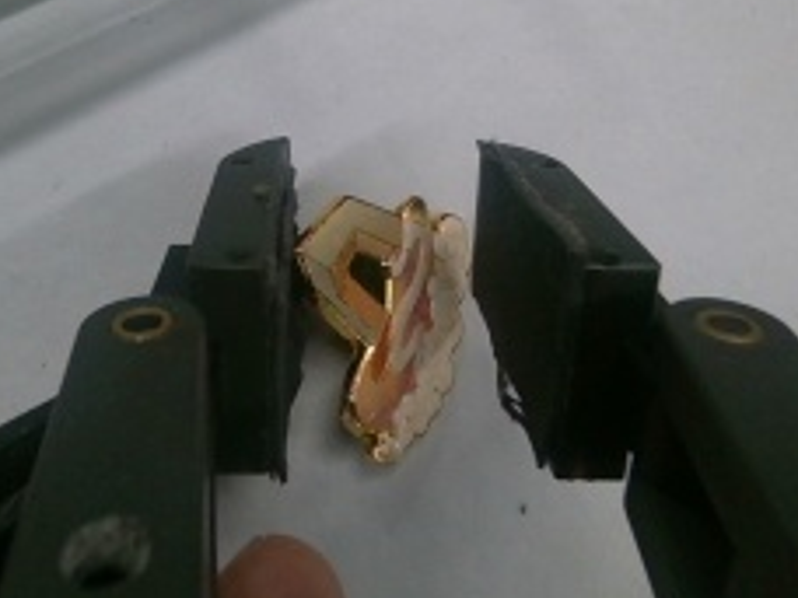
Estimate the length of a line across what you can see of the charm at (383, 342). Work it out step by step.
Real span ~ 3.3 cm
Edge pixels: (383, 211), (383, 459)
Span in pixels = 459 - 211 = 248 px
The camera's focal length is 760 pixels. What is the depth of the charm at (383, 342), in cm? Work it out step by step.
Distance = focal length * real span / span in pixels = 760 * 3.3 / 248 = 10.1 cm
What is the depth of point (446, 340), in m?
0.108
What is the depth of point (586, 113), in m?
0.136
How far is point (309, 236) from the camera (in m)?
0.102
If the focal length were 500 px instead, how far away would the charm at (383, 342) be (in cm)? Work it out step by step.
Distance = focal length * real span / span in pixels = 500 * 3.3 / 248 = 6.7 cm
